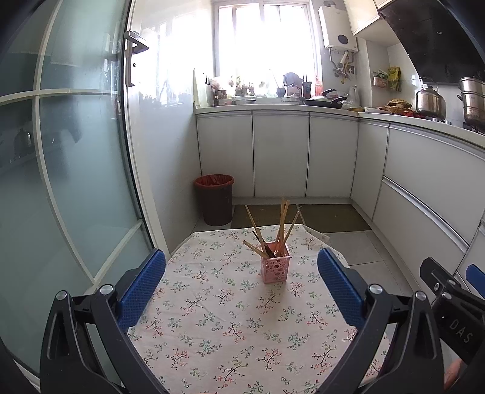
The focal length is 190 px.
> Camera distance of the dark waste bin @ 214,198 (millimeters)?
About 1179 mm.
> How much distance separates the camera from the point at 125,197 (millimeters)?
About 437 mm.
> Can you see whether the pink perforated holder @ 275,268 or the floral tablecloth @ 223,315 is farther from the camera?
The pink perforated holder.
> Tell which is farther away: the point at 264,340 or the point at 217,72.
The point at 217,72.
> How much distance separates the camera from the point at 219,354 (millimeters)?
About 304 mm.
